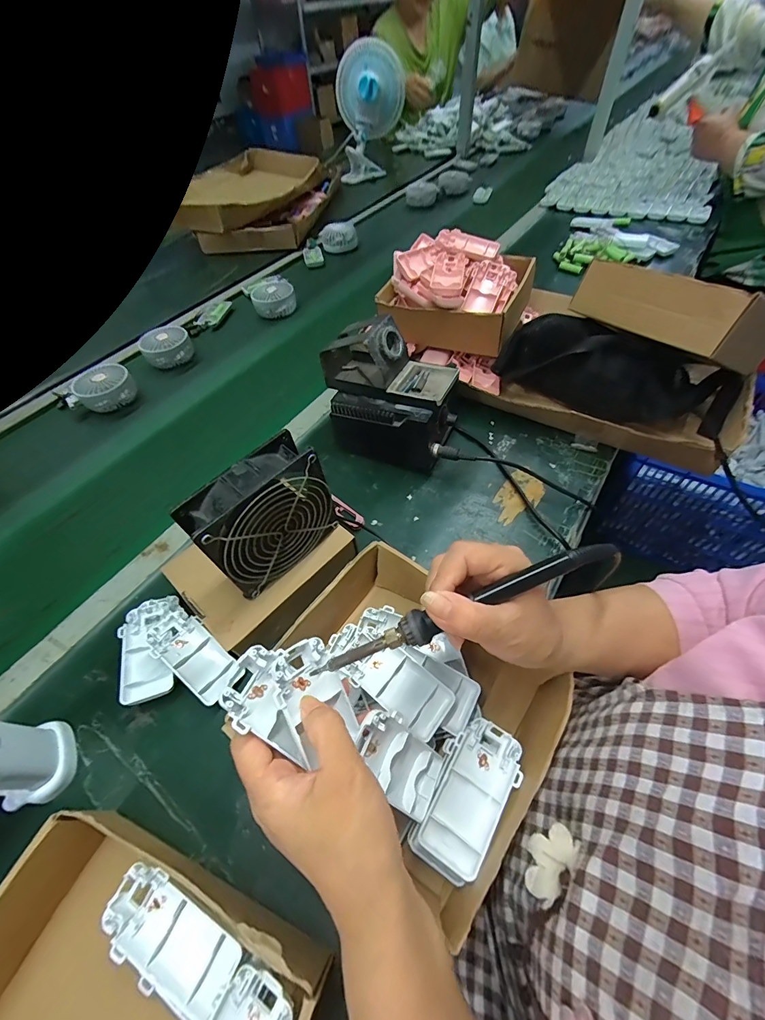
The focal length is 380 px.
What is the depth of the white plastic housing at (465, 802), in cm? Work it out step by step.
Edge pixels: (499, 728), (432, 868)
Actual span ≈ 11.5 cm
Span in the image = √((499 - 432)² + (868 - 728)²) = 155 px
Depth = focal length × actual span / span in the image = 380 × 11.5 / 155 = 28.2 cm
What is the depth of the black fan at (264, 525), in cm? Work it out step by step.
Edge pixels: (197, 548), (317, 455)
Actual span ≈ 14.0 cm
Span in the image = √((317 - 197)² + (548 - 455)²) = 152 px
Depth = focal length × actual span / span in the image = 380 × 14.0 / 152 = 35.0 cm
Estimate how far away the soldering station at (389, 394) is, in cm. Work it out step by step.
Edge pixels: (391, 317), (391, 464)
Actual span ≈ 19.5 cm
Span in the image = 464 - 317 = 147 px
Depth = focal length × actual span / span in the image = 380 × 19.5 / 147 = 50.4 cm
